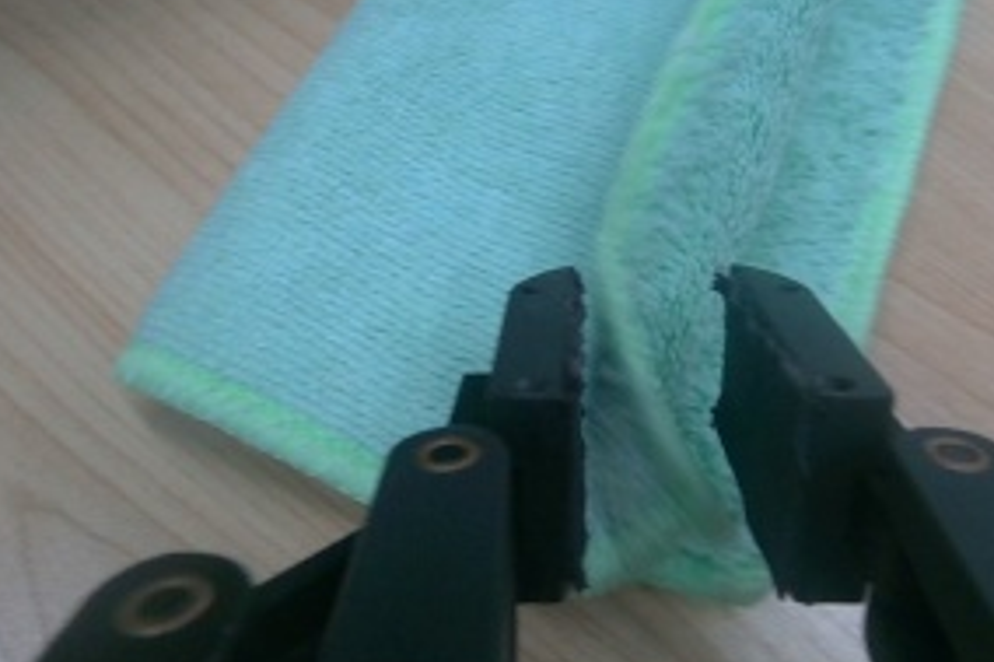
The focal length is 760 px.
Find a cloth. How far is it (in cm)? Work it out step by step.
Location: (516, 131)
Edges: (327, 47), (888, 265)
Size in the image = √((888 - 327)² + (265 - 47)²) = 602 px
Actual size ≈ 12.7 cm
Distance from the camera = focal length × actual size / size in the image = 760 × 12.7 / 602 = 16.0 cm
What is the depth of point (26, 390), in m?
0.140
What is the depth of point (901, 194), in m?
0.151
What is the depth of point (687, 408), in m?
0.108
